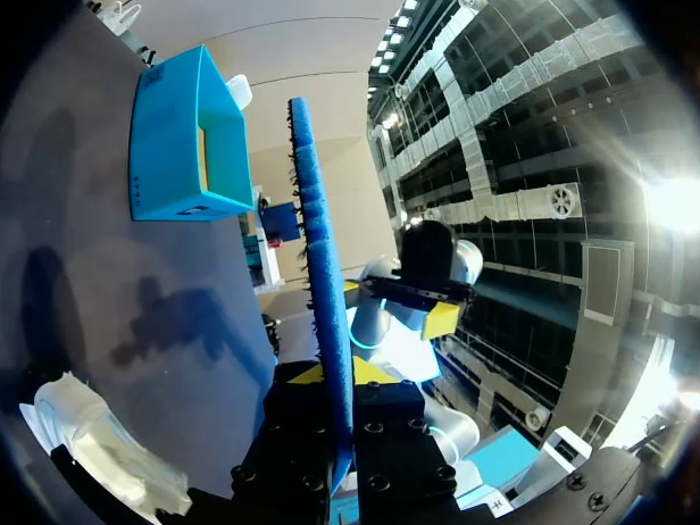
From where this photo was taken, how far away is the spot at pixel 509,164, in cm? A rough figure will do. Roughly 343 centimetres.
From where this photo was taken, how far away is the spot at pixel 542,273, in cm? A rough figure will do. Roughly 331 centimetres.
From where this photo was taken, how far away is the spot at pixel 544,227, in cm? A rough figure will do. Roughly 313 centimetres.
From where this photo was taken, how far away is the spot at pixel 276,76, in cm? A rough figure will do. Roughly 172 centimetres.
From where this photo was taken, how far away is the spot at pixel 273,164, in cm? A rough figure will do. Roughly 240 centimetres.
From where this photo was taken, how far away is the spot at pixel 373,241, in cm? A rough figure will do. Roughly 246 centimetres.
